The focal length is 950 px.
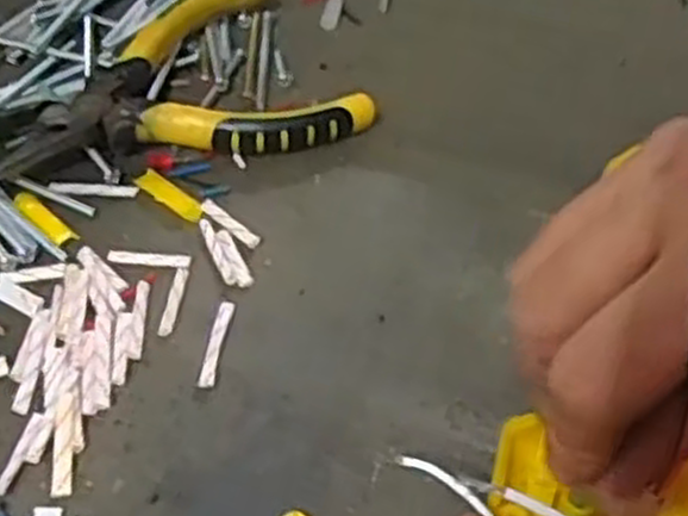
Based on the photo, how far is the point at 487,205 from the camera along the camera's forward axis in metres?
0.335

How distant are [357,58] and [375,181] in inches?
3.10

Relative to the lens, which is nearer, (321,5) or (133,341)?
(133,341)

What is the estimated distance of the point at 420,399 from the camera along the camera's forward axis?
27.9 cm

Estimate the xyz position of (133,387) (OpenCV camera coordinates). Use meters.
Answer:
(-0.063, 0.039, 0.282)

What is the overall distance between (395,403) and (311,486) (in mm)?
36

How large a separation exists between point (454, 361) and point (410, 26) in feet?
0.595

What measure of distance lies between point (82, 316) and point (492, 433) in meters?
0.131

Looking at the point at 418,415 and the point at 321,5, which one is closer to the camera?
the point at 418,415

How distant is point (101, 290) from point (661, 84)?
9.30 inches

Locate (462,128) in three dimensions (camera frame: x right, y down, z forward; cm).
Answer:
(4.5, -5.0, 36.7)

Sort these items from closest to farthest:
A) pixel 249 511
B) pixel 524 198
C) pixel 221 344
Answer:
1. pixel 249 511
2. pixel 221 344
3. pixel 524 198

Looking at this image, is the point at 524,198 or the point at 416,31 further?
the point at 416,31

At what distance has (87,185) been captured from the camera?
0.340 m

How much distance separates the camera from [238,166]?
35.0 cm

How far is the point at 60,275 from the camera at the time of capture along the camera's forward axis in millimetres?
311

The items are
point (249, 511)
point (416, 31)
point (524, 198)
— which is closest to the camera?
point (249, 511)

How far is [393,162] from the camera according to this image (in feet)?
1.150

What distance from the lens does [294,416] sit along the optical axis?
0.904 feet

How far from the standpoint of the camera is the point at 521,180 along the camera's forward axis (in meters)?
0.342

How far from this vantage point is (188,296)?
306 mm

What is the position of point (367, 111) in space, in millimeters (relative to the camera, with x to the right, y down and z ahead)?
(9, -55, 358)

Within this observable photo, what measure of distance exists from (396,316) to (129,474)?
0.095 metres
